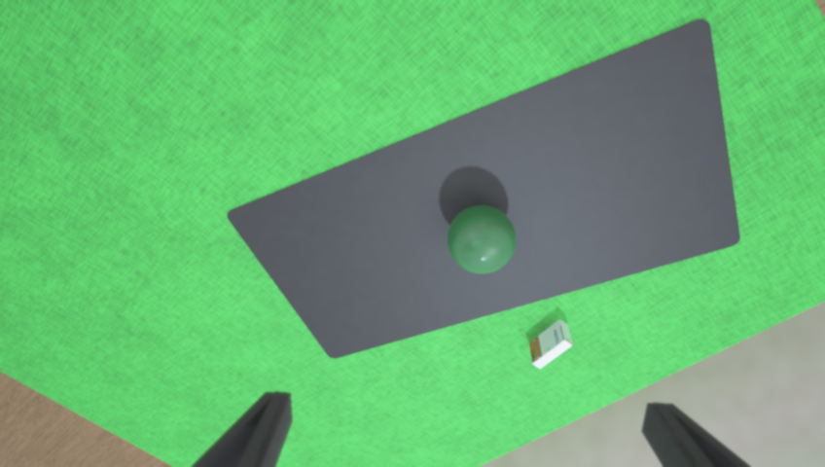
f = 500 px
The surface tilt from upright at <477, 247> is 69 degrees.
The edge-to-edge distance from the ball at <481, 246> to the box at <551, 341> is 5 inches.
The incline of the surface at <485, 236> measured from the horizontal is 37 degrees.
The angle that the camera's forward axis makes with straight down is 32 degrees.
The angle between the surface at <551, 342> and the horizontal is 89 degrees.
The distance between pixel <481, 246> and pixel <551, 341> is 7 inches.
